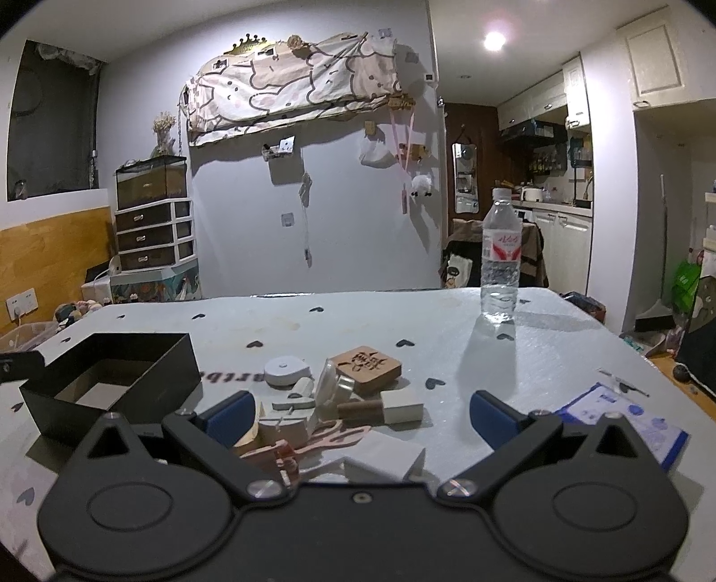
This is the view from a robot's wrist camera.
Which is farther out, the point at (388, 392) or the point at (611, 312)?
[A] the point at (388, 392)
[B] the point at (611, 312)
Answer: B
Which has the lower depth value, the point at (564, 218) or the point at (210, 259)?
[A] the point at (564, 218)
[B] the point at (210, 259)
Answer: B
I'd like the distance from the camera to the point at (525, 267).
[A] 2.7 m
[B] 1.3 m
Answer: B
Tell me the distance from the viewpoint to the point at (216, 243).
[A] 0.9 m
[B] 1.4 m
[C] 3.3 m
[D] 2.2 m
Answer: B
